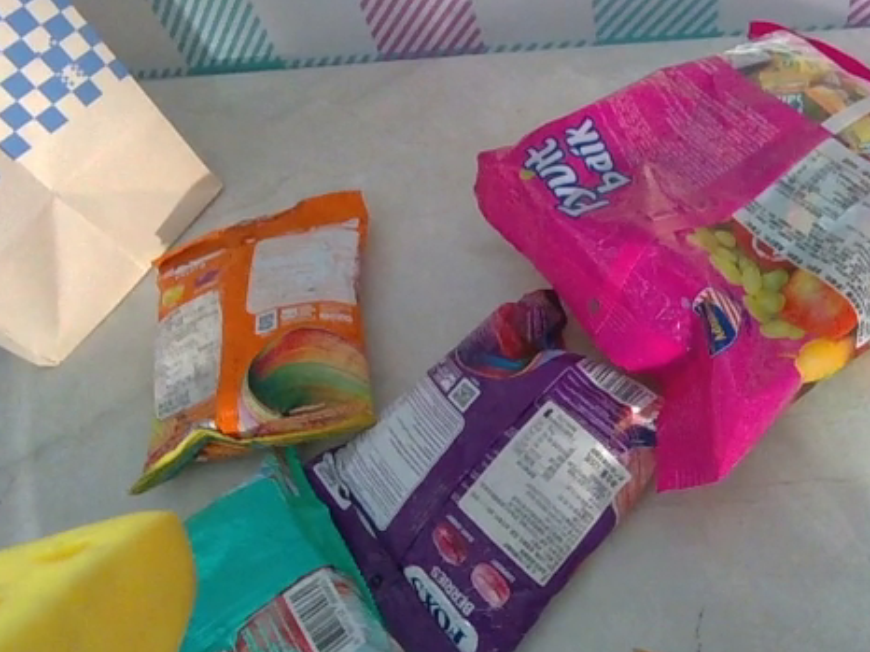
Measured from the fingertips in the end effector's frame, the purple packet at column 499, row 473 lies 2.0 centimetres to the left, 14.0 centimetres down and 17.2 centimetres forward.
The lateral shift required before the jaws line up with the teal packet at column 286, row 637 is 10.2 centimetres to the left.
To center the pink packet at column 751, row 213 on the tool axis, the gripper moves 9.7 centimetres to the right and 5.7 centimetres down.
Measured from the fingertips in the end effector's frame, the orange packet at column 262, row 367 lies 14.1 centimetres to the left, 12.9 centimetres down and 23.4 centimetres forward.
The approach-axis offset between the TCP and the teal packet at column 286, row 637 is 12.4 centimetres.
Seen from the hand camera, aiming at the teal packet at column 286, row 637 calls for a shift down.
